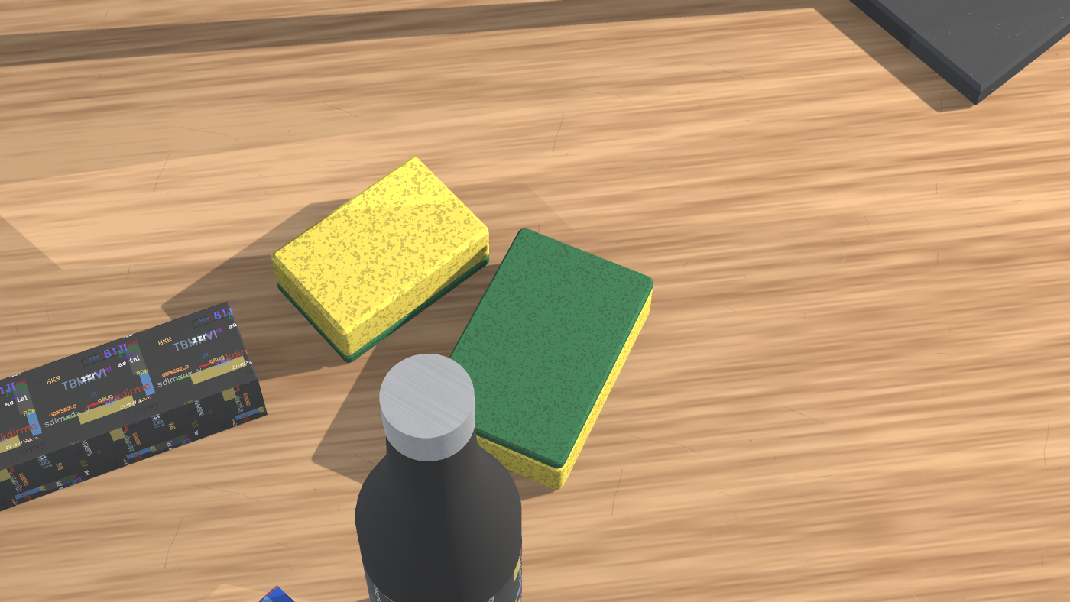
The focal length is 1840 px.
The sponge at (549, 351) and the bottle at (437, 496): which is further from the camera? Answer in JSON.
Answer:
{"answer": "sponge"}
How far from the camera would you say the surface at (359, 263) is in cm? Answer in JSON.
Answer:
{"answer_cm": 83.9}
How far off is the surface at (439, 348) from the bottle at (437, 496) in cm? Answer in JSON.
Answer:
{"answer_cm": 24.5}
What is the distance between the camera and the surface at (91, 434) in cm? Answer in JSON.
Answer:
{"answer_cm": 78.7}
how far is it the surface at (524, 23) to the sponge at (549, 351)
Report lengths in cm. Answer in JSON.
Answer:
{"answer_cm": 21.1}
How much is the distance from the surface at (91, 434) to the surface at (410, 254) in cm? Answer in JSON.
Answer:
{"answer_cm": 16.4}
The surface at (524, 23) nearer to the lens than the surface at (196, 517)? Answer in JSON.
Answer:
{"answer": false}
